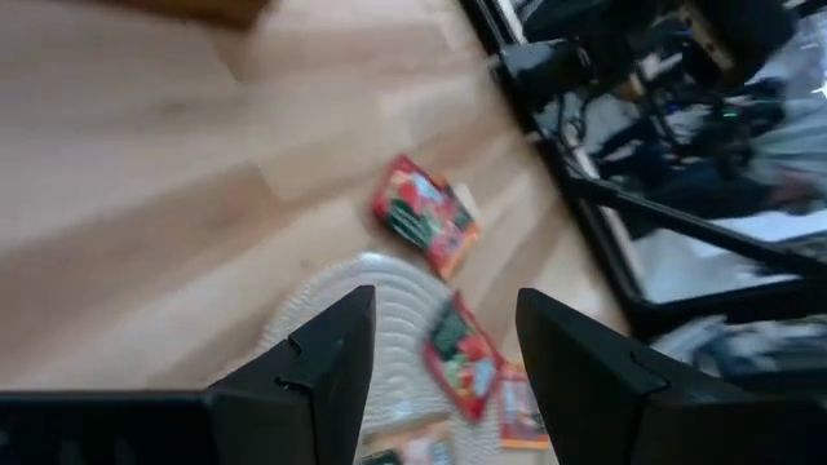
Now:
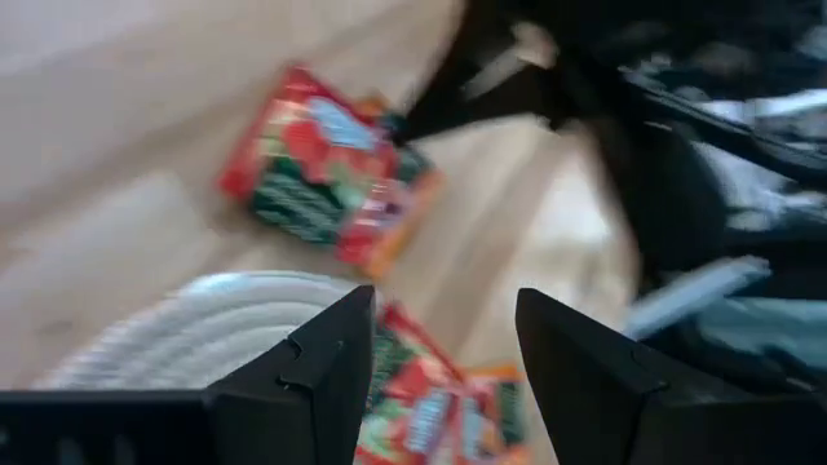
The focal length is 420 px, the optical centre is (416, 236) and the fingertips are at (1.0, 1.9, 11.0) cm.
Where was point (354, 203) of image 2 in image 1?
[435, 230]
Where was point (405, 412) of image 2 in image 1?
[470, 365]
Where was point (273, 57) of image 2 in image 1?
[393, 150]
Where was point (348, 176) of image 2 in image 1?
[432, 215]
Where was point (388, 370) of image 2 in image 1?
[458, 333]
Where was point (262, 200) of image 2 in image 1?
[392, 219]
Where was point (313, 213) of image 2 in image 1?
[416, 231]
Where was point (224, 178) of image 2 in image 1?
[372, 205]
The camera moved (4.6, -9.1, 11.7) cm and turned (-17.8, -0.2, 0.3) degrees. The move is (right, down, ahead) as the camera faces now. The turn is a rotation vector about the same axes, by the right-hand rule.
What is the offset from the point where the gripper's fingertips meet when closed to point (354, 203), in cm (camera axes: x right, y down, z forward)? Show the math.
In image 1: (435, 230)
Lens distortion: small
With the camera's turn undone = (435, 230) rotated by (17.8, 0.2, -0.3) degrees = (437, 94)
Parallax in y = 94 - 203 = -109 px
Pixels from centre = 94 - 236 = -142 px
Depth = (focal length * move down - pixels from centre * move ahead) / parallax = (420 * (-9.1) - (-142) * 11.7) / (-109) = (-3822 - (-1661.4)) / (-109) = -2160.6 / (-109) = 19.8 cm
Right of the camera = (x - centre x) * depth / focal length = (354 - 416) * 19.8 / 420 = -2.9 cm
Down from the camera = (y - centre y) * depth / focal length = (203 - 236) * 19.8 / 420 = -1.6 cm
Offset = (right, down, depth) - fingertips = (-2.9, -1.6, 19.8) - (1.0, 1.9, 11.0) = (-3.9, -3.5, 8.8) cm
Would the fingertips close on that exact spot? no
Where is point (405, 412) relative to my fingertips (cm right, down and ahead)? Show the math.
In image 1: (470, 365)
Lens distortion: small
With the camera's turn undone = (470, 365) rotated by (17.8, 0.2, -0.3) degrees = (469, 230)
Parallax in y = 230 - 412 = -182 px
Pixels from centre = 230 - 236 = -6 px
Depth = (focal length * move down - pixels from centre * move ahead) / parallax = (420 * (-9.1) - (-6) * 11.7) / (-182) = (-3822 - (-70.2)) / (-182) = -3751.8 / (-182) = 20.6 cm
Right of the camera = (x - centre x) * depth / focal length = (405 - 416) * 20.6 / 420 = -0.5 cm
Down from the camera = (y - centre y) * depth / focal length = (412 - 236) * 20.6 / 420 = 8.6 cm
Offset = (right, down, depth) - fingertips = (-0.5, 8.6, 20.6) - (1.0, 1.9, 11.0) = (-1.5, 6.7, 9.6) cm
Would the fingertips close on that exact spot? no
